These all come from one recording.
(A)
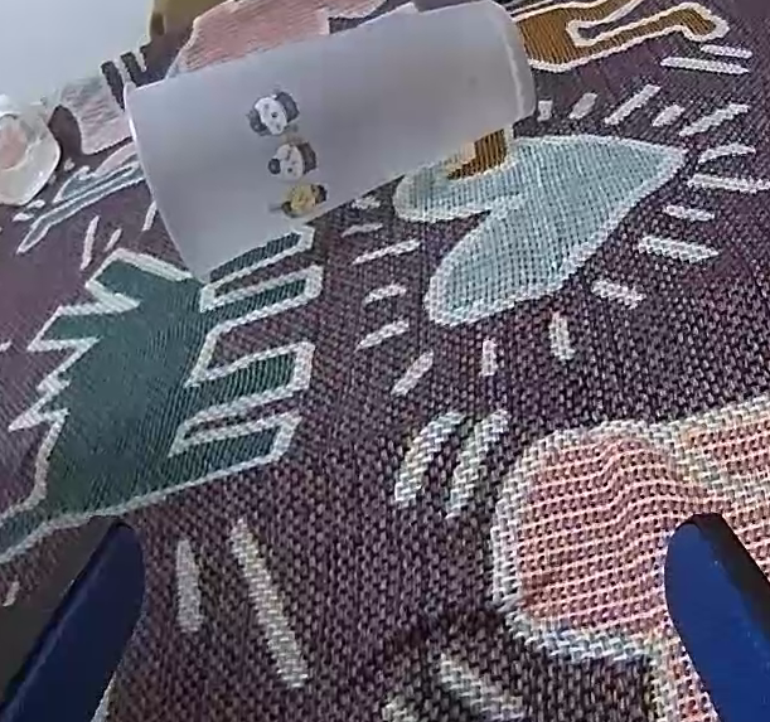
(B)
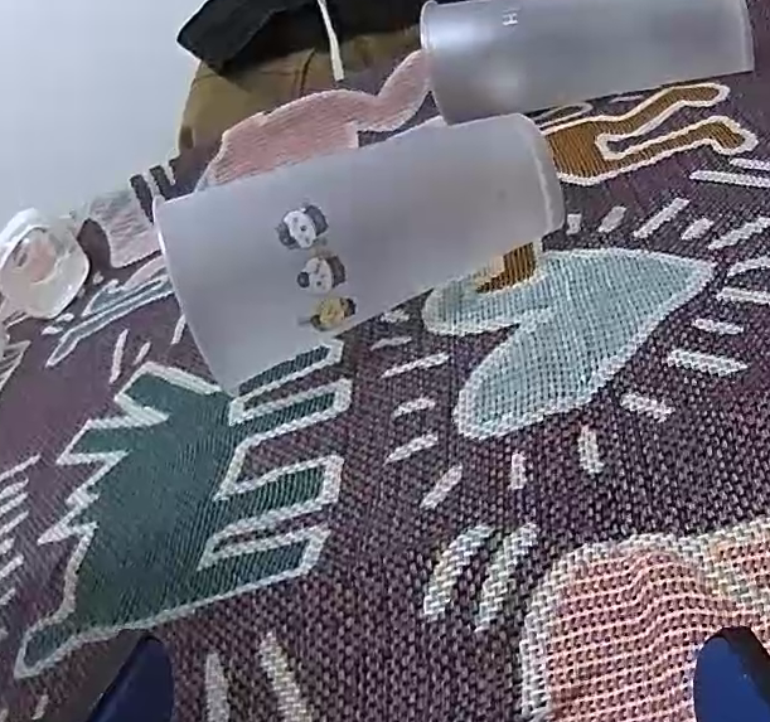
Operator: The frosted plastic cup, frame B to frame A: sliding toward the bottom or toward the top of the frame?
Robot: toward the top
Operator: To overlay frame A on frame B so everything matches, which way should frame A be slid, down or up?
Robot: down
